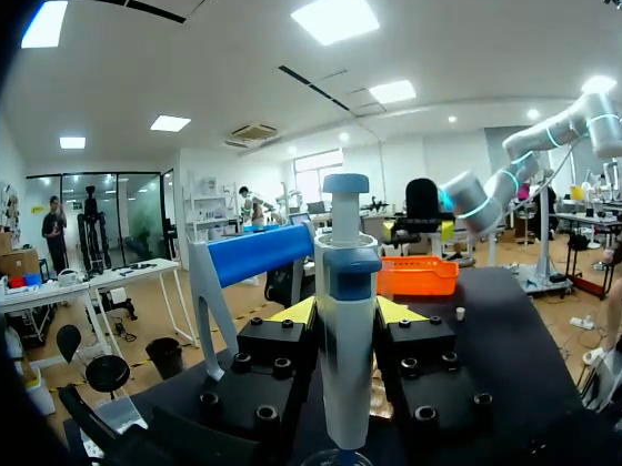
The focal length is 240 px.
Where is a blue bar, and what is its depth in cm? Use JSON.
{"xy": [240, 257], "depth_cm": 33.7}
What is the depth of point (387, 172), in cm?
557.2
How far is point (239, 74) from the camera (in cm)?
218.3
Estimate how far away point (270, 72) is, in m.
2.297
